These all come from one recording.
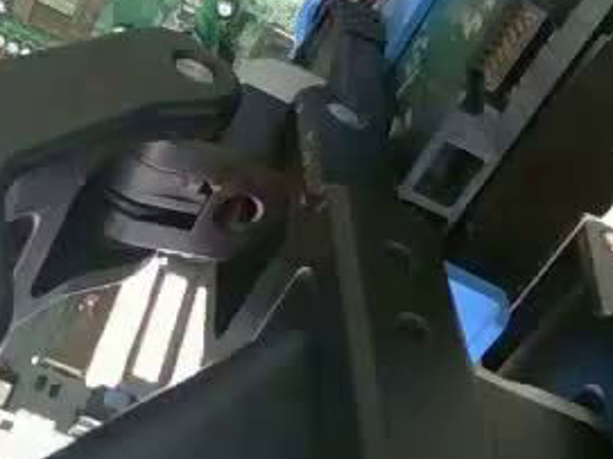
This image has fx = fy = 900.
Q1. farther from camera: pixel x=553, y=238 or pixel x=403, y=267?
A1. Pixel x=553, y=238

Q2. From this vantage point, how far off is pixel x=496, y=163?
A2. Roughly 4.6 inches

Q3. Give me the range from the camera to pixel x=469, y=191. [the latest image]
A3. Roughly 4.7 inches

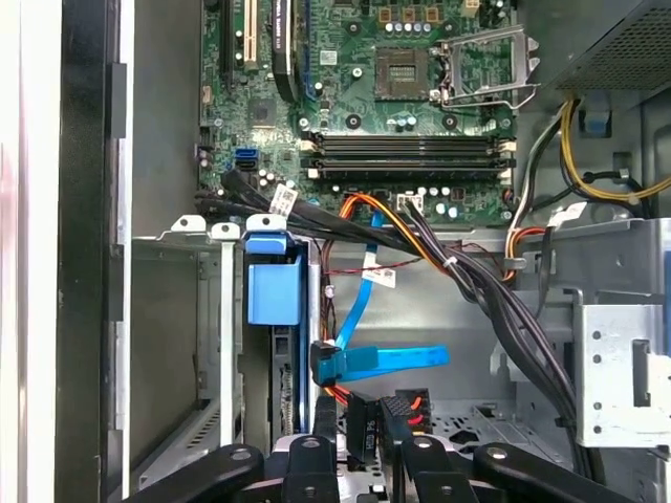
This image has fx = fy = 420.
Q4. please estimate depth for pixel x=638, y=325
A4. Roughly 6.9 inches

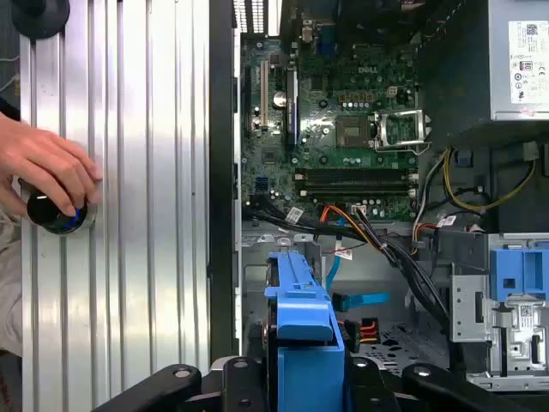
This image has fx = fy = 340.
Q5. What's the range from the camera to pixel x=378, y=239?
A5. Roughly 15.5 inches

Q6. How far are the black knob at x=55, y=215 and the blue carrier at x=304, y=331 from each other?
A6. Roughly 16.1 inches

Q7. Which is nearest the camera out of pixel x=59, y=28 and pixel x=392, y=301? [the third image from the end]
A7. Pixel x=392, y=301

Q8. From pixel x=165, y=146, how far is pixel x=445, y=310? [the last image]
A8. Roughly 15.4 inches

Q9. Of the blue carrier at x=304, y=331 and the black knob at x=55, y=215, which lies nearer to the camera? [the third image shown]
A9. The blue carrier

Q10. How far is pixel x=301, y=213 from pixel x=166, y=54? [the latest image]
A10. Roughly 11.7 inches

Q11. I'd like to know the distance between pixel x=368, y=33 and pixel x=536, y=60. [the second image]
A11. Roughly 5.0 inches

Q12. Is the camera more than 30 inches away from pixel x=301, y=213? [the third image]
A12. No

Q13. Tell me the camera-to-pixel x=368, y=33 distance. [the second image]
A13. Roughly 12.8 inches

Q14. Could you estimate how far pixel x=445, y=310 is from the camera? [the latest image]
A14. Roughly 13.4 inches

